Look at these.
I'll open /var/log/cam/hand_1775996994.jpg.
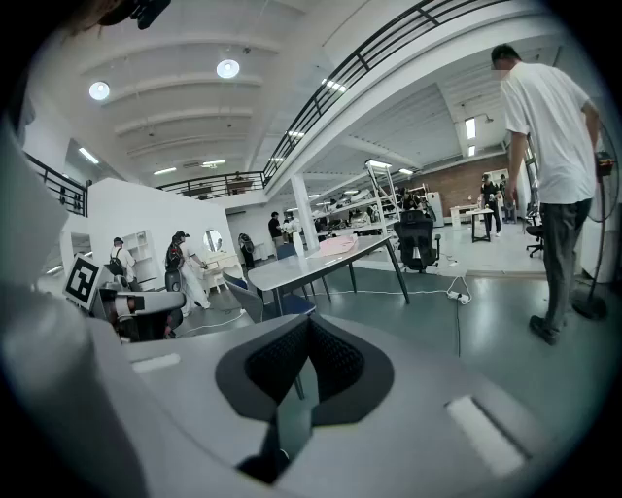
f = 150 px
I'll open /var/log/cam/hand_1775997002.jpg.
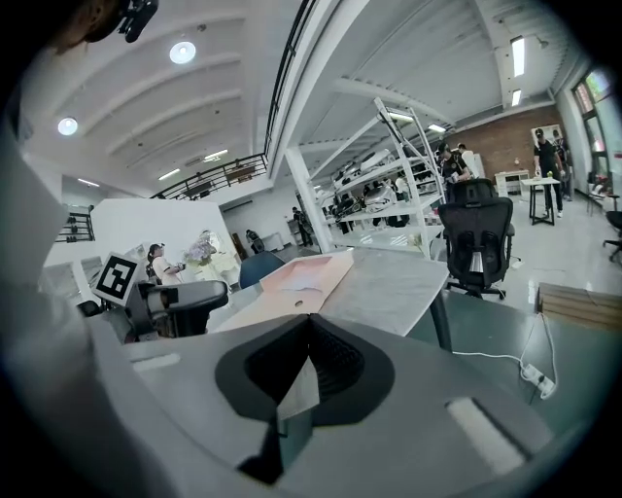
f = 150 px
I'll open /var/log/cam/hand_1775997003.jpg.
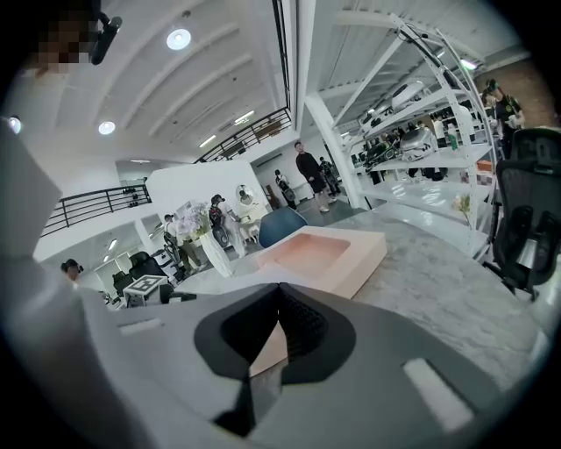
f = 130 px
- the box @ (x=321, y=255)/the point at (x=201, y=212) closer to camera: box @ (x=321, y=255)
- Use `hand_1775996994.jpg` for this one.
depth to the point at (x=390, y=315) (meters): 1.2
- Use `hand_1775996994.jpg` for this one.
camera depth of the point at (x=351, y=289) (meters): 2.0
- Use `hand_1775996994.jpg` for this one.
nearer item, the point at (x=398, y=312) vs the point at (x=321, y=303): point at (x=398, y=312)
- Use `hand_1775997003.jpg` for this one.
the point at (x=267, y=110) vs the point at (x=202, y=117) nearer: point at (x=202, y=117)
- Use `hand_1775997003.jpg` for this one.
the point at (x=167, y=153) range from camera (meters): 5.3
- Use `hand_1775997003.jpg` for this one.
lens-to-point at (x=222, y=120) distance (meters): 5.9
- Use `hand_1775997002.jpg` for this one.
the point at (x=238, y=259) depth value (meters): 3.2
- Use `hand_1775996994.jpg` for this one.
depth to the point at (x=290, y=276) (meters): 0.8
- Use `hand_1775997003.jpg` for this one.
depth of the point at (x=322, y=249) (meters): 0.4
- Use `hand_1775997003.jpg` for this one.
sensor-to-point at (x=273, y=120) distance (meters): 4.4
